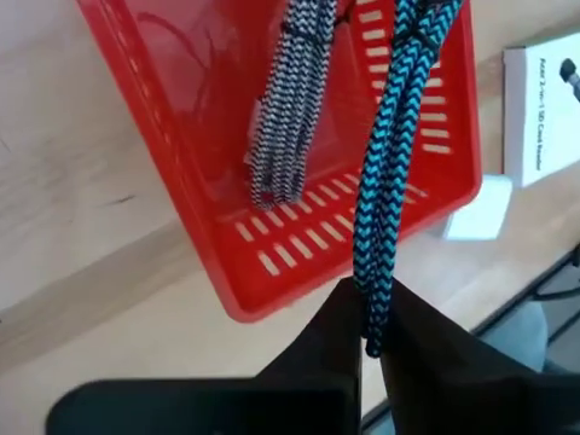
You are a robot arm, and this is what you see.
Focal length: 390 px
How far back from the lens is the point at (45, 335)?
159 millimetres

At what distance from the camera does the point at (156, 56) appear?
142 millimetres

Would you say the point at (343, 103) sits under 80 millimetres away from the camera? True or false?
false

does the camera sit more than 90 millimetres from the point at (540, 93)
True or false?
true

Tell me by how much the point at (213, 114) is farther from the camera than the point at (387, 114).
72 millimetres

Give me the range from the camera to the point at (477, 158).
146 millimetres

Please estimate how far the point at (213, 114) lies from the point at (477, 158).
105 millimetres

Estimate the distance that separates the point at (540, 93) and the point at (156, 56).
203 millimetres

